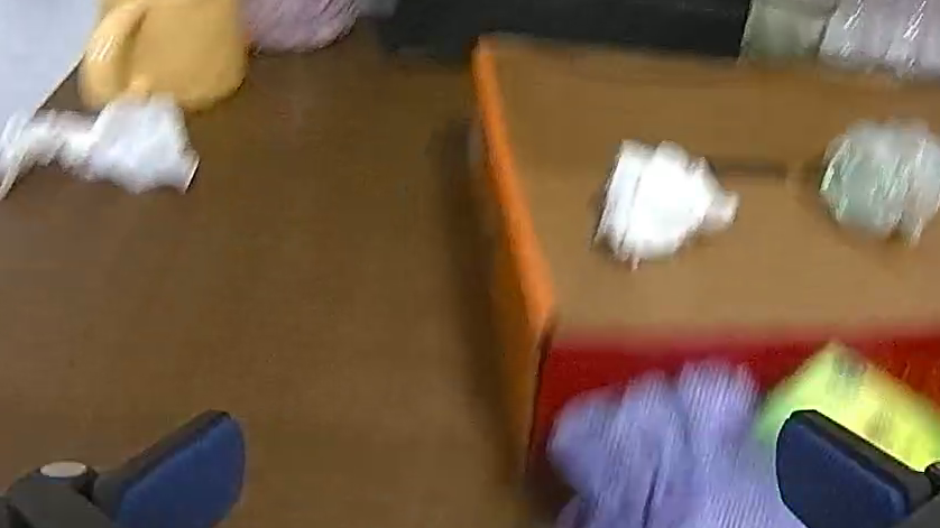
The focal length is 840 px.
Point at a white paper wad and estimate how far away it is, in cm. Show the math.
Position in the image: (663, 203)
Edge pixels: (604, 193), (731, 221)
Apparent size = sqrt((731 - 604)^2 + (221 - 193)^2) = 130 px
True size ≈ 6.7 cm
Depth = focal length * true size / apparent size = 840 * 6.7 / 130 = 43.3 cm
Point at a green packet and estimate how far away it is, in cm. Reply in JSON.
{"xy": [876, 410], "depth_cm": 22.5}
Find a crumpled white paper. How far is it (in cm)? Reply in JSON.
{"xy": [113, 147], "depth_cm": 41.7}
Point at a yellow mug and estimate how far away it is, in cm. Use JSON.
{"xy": [169, 29], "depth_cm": 46.1}
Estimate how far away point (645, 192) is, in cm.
40.4
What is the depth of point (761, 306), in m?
0.38
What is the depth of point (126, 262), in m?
0.36
